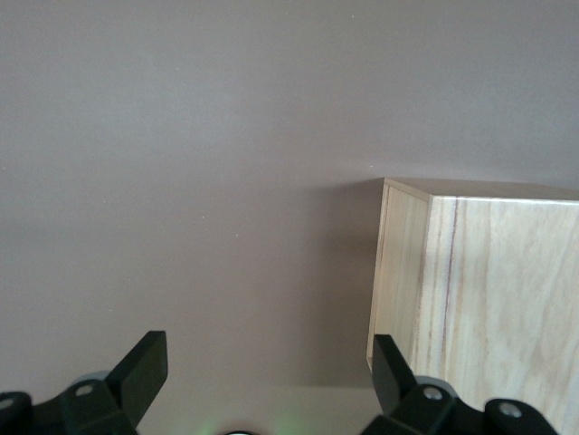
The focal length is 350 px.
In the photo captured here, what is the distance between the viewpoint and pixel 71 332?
0.659 m

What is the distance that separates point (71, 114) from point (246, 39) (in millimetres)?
316

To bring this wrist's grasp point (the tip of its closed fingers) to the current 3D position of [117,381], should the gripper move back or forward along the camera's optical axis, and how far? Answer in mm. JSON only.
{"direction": "back", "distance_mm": 46}

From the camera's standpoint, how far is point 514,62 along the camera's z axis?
0.563 meters

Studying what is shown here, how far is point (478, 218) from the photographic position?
39.8 centimetres

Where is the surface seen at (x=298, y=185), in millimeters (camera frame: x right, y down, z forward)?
(11, -62, 603)

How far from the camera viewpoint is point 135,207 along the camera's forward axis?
61.0 cm

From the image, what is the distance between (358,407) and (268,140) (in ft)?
1.785

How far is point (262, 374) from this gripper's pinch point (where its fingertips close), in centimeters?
56.8

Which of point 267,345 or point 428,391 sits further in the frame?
point 267,345

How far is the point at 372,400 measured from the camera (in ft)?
2.268

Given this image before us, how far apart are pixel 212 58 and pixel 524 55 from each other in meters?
0.503

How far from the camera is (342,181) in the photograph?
60.2 centimetres

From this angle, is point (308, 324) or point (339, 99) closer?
point (339, 99)

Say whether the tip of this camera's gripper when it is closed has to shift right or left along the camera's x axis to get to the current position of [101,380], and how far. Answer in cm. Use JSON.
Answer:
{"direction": "left", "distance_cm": 5.8}

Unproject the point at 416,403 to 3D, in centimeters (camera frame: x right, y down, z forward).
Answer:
(3.6, 5.2, 10.0)

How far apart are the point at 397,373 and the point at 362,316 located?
0.553 meters

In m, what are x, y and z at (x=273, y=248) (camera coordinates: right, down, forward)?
(-0.033, 0.049, 0.626)

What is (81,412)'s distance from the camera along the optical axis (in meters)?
0.094

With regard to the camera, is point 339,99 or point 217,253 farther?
point 217,253

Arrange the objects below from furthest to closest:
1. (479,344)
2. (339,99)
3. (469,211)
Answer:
(339,99)
(479,344)
(469,211)

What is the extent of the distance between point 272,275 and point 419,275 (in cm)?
28.7

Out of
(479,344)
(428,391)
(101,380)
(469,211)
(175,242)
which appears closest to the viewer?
(428,391)

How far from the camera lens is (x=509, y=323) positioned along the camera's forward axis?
16.79 inches

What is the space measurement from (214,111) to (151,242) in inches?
10.01

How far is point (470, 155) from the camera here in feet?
1.948

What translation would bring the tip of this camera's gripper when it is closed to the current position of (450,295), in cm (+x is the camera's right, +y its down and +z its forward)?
(20.0, 2.7, 25.3)
